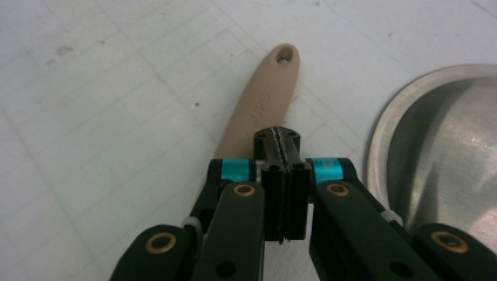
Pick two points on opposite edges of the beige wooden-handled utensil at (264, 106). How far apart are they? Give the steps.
Physical size ≈ 1.9 cm
Edges: (241, 95), (284, 117)
Size in the image = √((284 - 241)² + (117 - 95)²) = 48 px
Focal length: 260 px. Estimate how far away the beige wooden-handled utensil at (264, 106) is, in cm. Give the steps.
Depth = focal length · physical size / size in the image = 260 · 1.9 / 48 = 10.3 cm
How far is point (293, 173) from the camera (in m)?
0.070
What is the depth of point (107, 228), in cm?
10.9
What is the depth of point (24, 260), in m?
0.105
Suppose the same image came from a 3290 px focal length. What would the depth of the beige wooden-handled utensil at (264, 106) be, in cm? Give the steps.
Depth = focal length · physical size / size in the image = 3290 · 1.9 / 48 = 130.2 cm
